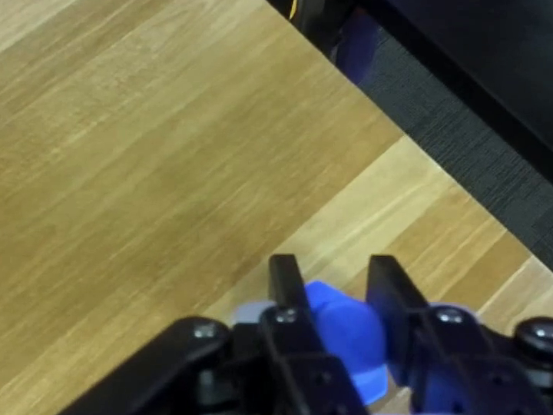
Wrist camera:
Input: Who's closer to the camera, the spot at (x=532, y=67) or the spot at (x=373, y=279)?
Output: I'd say the spot at (x=373, y=279).
Input: Is the spot at (x=454, y=408) more than 4.7 centimetres from where the picture was taken?
Output: Yes.
Input: What's the distance to the spot at (x=193, y=3) from the camera position?
Output: Looks like 24.7 centimetres.
Input: Depth to the spot at (x=45, y=101), please.
Output: Approximately 22.5 centimetres.
